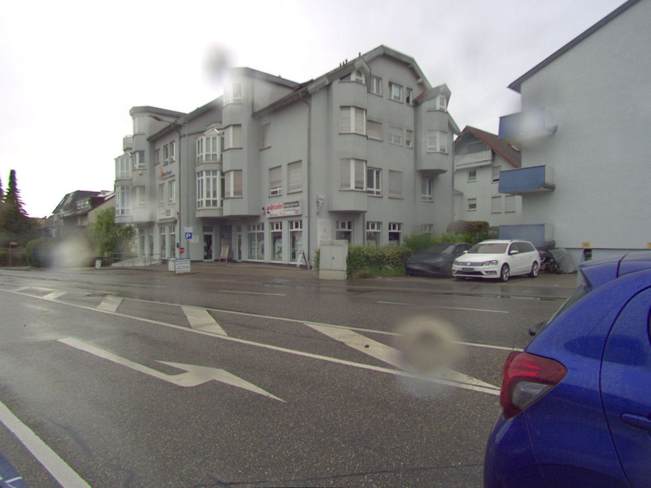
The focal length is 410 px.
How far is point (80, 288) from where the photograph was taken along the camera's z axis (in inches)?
616

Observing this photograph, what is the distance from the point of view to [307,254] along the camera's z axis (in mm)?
22045

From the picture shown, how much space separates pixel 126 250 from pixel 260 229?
69.1 feet

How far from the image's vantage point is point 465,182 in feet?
134

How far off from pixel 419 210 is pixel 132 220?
2263 centimetres

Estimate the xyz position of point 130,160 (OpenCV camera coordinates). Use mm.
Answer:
(-16312, -6808, 33088)

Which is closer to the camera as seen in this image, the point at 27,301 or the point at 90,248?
the point at 27,301

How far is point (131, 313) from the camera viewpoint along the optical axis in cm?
921

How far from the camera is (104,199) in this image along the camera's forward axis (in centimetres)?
5866

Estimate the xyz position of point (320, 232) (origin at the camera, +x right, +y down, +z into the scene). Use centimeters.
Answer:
(-33, -64, 2209)

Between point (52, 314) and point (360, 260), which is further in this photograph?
point (360, 260)

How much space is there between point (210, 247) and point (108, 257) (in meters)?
16.3

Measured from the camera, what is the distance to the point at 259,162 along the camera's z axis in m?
25.7

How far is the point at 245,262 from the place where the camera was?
89.4ft

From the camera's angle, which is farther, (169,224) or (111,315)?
(169,224)

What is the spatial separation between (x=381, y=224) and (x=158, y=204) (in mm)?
17719

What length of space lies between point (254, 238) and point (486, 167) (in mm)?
23153

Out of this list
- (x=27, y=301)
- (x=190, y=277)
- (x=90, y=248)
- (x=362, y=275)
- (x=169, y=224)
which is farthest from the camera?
(x=90, y=248)

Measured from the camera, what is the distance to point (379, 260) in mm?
18011

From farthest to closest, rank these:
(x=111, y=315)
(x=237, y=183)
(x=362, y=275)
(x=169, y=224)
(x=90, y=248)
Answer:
(x=90, y=248) > (x=169, y=224) > (x=237, y=183) > (x=362, y=275) > (x=111, y=315)

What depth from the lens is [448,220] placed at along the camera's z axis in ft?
98.8

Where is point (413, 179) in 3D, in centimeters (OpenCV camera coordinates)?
(590, -417, 2753)

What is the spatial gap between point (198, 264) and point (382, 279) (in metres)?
16.5
